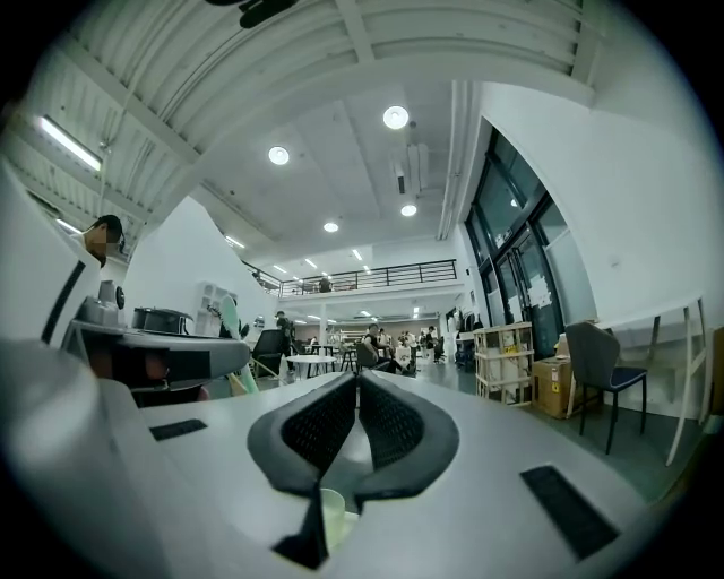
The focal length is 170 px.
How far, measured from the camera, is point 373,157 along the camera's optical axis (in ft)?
12.966

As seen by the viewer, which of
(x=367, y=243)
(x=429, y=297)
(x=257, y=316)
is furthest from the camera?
(x=367, y=243)

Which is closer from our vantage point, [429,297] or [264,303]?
[264,303]

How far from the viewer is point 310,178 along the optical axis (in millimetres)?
4518

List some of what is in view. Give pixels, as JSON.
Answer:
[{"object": "green toothbrush", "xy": [232, 316]}]

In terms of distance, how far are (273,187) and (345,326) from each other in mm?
5652

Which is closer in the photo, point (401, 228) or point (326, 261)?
point (401, 228)

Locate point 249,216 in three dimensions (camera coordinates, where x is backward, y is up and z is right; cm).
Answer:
(-579.4, 276.9, -443.7)

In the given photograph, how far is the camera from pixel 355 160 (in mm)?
4044

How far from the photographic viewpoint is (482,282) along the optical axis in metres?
4.294

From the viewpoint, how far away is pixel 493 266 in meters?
3.487

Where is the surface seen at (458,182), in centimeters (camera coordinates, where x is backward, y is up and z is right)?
(-369.0, 269.9, 253.1)

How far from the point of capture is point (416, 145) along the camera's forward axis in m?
3.338

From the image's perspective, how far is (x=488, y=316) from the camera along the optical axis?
399.2 cm

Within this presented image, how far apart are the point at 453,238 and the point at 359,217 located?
3.504m

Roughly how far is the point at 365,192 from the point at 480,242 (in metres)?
3.821

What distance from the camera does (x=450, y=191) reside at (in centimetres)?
398.6

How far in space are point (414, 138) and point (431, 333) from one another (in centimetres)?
634.3
